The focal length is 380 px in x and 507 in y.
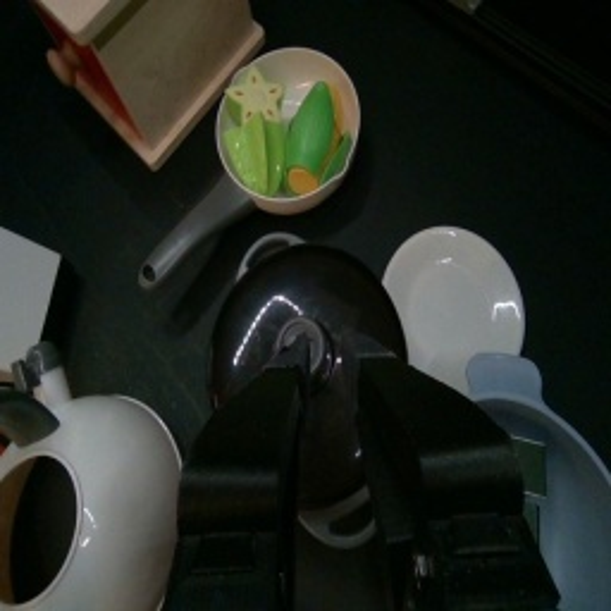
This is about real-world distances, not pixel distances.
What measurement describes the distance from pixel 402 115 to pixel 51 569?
35.7 centimetres

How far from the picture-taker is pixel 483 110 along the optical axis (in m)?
0.312

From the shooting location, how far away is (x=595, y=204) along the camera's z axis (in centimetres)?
27.6

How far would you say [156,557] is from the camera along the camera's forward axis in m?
0.211

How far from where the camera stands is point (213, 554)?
0.070 metres

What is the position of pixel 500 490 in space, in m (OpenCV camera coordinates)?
(0.037, 0.027, 0.071)

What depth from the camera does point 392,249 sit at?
0.283m

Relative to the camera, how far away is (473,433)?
0.077 metres

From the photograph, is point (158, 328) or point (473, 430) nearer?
point (473, 430)

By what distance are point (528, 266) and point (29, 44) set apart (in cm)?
51.8

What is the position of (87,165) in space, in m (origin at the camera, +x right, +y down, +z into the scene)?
(-0.203, -0.095, 0.342)

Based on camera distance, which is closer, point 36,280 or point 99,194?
point 36,280

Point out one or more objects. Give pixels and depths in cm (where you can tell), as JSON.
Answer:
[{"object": "black pan lid", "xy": [282, 323]}, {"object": "white plate", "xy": [454, 292], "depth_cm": 26.6}]

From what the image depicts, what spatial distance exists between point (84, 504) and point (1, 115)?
34.8cm

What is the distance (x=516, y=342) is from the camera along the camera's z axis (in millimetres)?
250

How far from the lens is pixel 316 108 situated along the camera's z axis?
28.2 cm

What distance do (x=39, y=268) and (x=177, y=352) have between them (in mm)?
109

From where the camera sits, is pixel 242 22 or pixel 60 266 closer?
pixel 60 266
